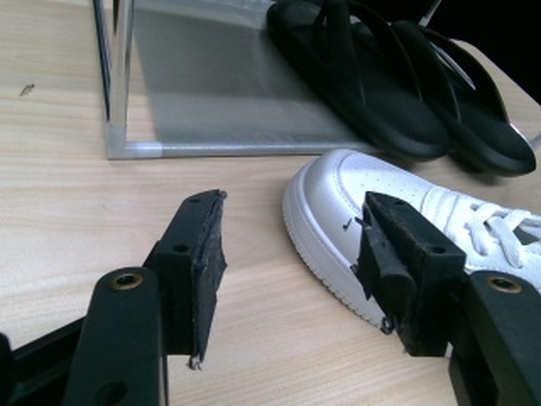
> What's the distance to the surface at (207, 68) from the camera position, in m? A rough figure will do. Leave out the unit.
0.34
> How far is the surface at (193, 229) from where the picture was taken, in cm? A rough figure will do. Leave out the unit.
8
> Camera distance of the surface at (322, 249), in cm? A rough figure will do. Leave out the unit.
22
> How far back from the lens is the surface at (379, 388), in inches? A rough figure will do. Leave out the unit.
8
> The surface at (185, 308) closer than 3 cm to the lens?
No
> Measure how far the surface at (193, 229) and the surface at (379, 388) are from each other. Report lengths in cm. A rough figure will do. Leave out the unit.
18
